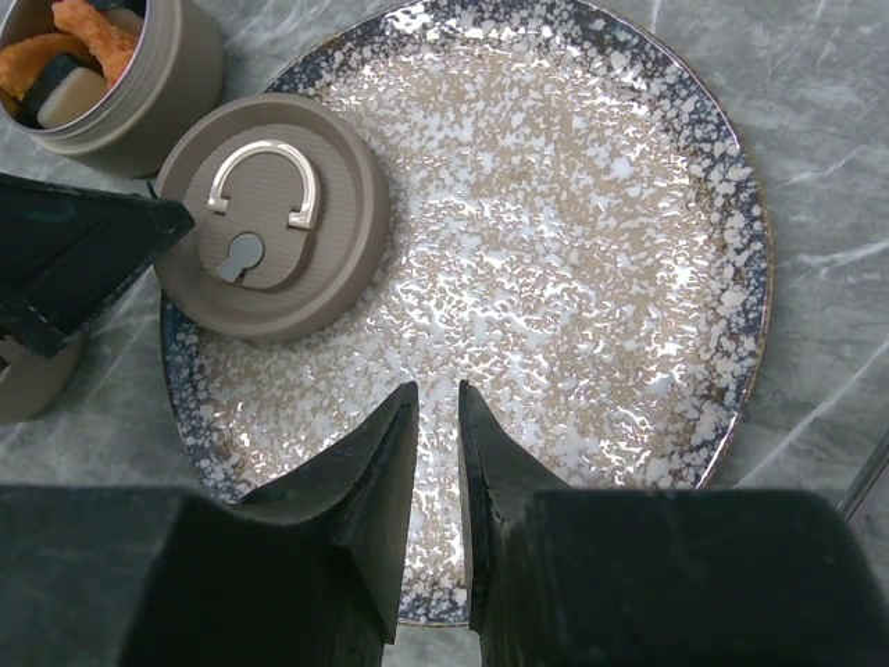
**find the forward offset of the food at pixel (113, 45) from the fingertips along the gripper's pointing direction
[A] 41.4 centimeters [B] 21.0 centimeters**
[B] 21.0 centimeters

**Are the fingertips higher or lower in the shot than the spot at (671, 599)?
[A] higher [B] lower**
[A] higher

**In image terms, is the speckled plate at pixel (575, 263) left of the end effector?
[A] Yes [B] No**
[B] No

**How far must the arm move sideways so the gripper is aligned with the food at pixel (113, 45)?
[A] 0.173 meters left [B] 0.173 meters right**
[A] 0.173 meters left

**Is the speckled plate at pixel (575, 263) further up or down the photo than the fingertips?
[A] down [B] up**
[B] up

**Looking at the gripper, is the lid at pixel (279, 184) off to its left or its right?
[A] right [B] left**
[B] left

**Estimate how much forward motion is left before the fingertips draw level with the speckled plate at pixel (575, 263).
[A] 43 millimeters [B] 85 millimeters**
[B] 85 millimeters

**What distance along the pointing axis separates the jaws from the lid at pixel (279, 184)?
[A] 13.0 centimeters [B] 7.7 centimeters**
[A] 13.0 centimeters

